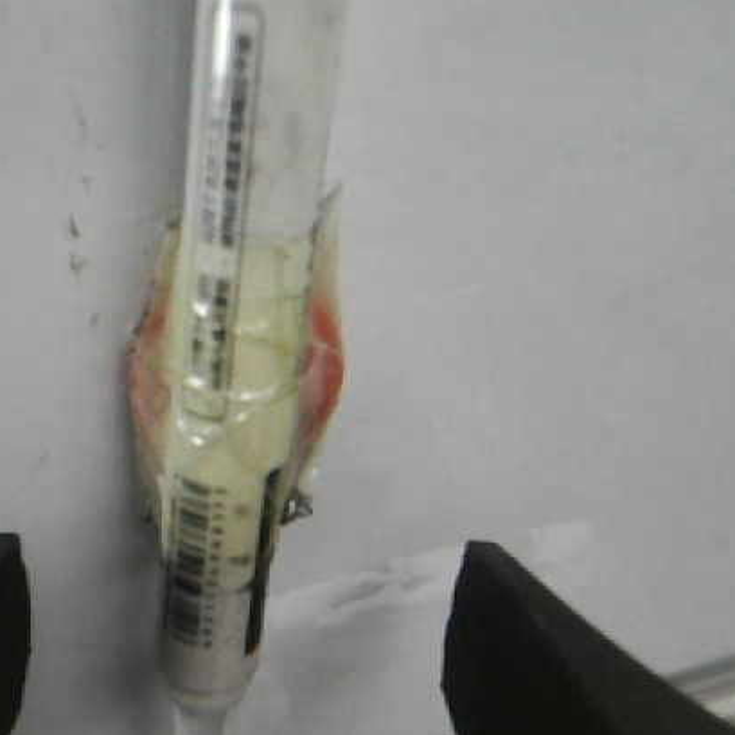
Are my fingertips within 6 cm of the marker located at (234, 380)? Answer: Yes
